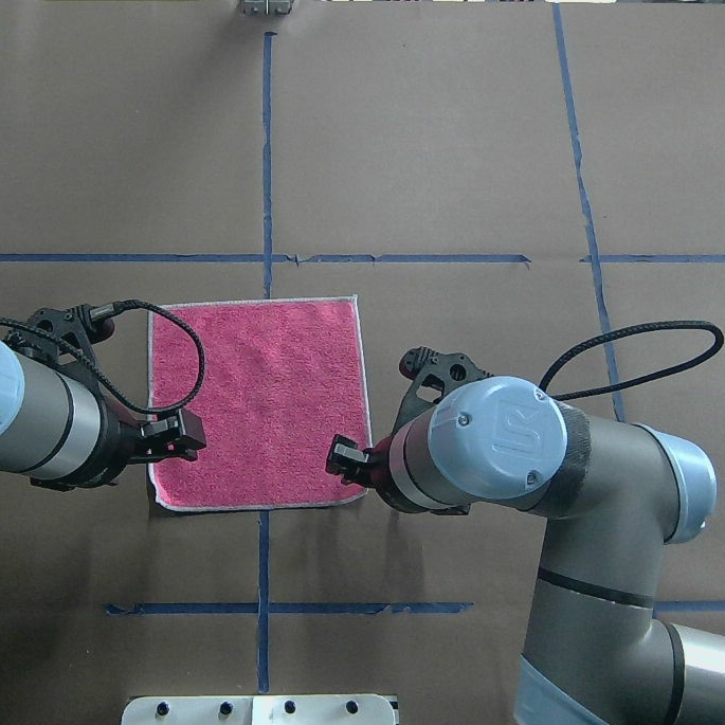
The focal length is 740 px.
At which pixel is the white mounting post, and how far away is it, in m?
(258, 710), 0.688 m
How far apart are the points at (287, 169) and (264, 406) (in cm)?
31.6
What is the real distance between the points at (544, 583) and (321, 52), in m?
0.77
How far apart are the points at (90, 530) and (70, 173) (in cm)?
44.7
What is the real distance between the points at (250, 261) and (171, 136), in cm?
21.3
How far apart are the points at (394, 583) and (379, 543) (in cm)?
4.3
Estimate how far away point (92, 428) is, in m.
0.52
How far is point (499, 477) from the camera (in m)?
0.45
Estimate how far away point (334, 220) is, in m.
0.92
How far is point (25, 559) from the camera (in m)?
0.77
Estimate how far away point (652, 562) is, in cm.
48.2
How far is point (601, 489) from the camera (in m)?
0.48
